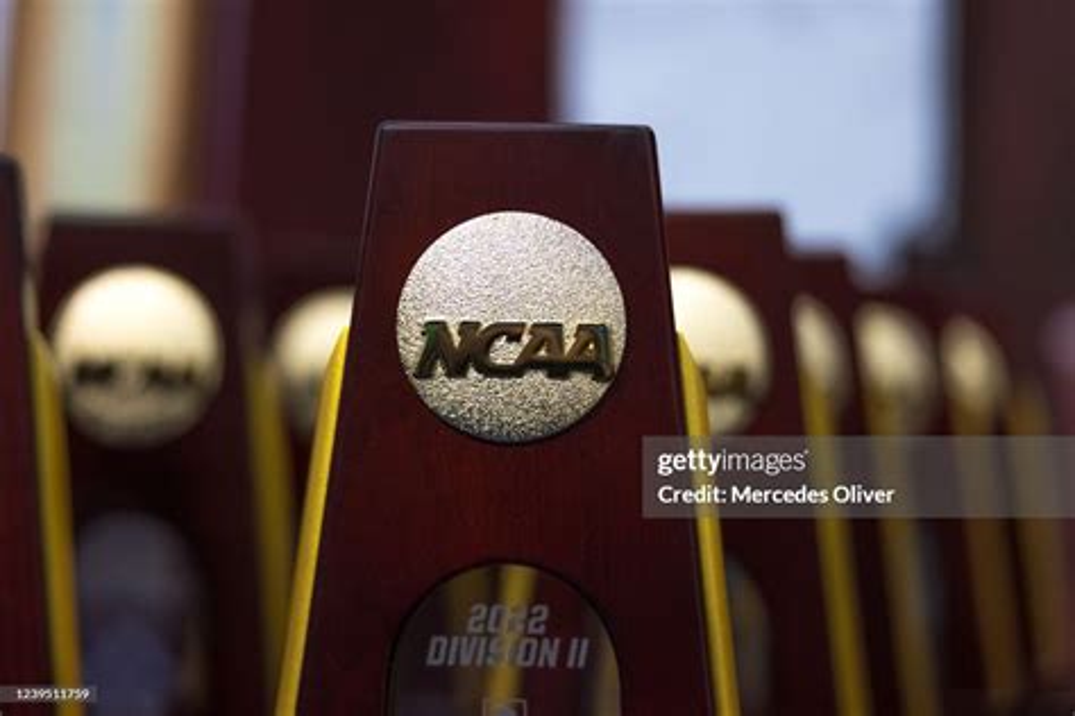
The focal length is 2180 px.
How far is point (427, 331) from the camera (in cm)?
71.1
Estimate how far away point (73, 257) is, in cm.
87.4
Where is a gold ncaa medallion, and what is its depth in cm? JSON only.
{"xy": [511, 327], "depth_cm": 71.4}
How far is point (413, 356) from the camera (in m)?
0.710
